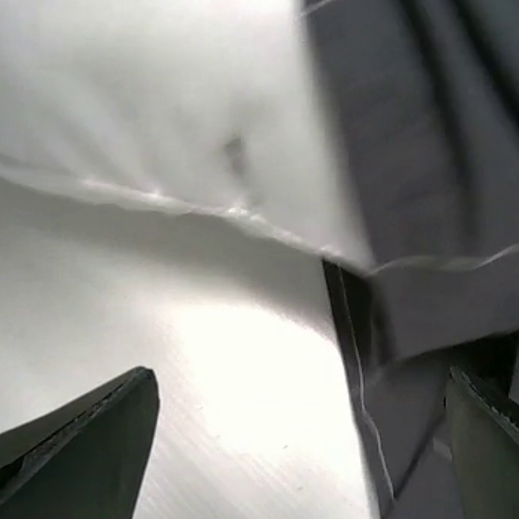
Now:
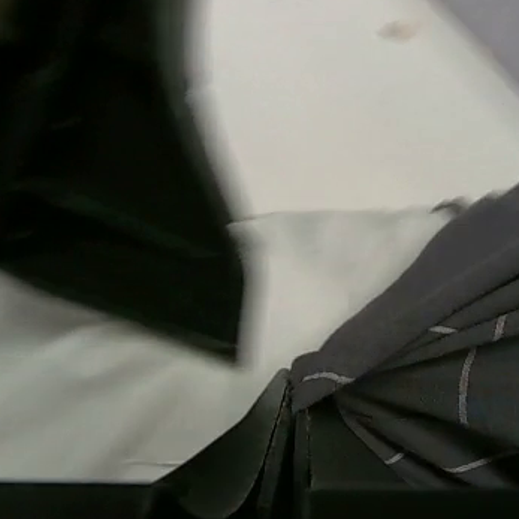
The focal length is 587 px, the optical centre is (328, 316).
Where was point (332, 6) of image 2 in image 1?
out of view
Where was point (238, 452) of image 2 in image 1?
on the gripper
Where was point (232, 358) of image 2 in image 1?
moved
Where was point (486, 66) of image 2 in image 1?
out of view
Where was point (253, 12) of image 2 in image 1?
out of view
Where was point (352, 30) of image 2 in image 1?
out of view
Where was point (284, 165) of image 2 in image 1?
out of view
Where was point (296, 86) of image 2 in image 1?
out of view
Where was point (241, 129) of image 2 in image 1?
out of view
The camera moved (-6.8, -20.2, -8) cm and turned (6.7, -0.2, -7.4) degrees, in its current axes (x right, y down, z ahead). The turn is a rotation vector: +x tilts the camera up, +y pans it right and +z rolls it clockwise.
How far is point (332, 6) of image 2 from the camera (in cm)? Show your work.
In image 1: out of view, so can't triangulate
Depth by eye ≈ 55.3 cm
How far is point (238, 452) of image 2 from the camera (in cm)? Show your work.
In image 1: it moves with the camera, so can't triangulate
Depth by eye ≈ 9.1 cm
